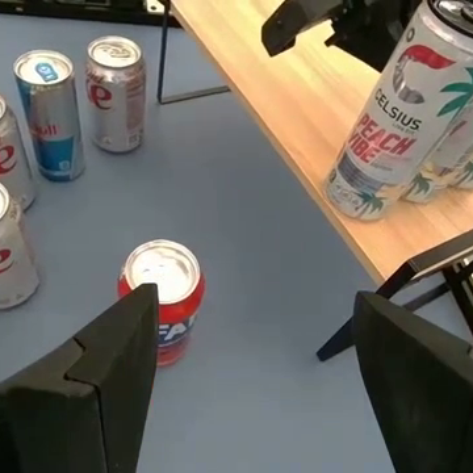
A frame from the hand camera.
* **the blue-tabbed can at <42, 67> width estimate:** 5 cm
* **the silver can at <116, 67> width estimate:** 6 cm
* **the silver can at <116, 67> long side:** 13 cm
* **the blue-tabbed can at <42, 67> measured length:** 14 cm
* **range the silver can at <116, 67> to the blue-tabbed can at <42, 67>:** 7 cm
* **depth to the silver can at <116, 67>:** 44 cm
